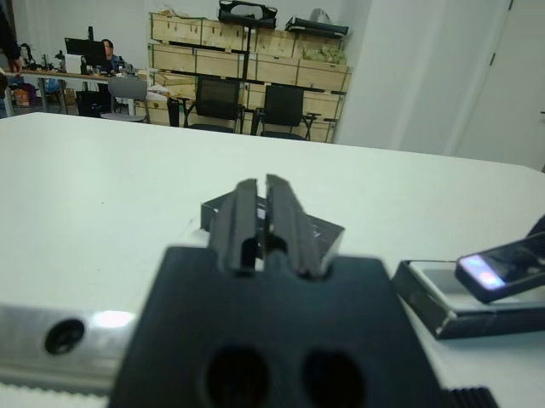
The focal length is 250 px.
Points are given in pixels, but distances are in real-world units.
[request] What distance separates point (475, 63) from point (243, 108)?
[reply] Roughly 2.13 metres in a straight line.
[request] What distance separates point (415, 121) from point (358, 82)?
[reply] Roughly 0.68 metres in a straight line.
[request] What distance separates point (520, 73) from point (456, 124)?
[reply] Roughly 0.59 metres in a straight line.
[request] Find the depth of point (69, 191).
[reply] Around 0.26 metres.
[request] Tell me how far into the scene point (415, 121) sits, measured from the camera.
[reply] About 2.42 metres.
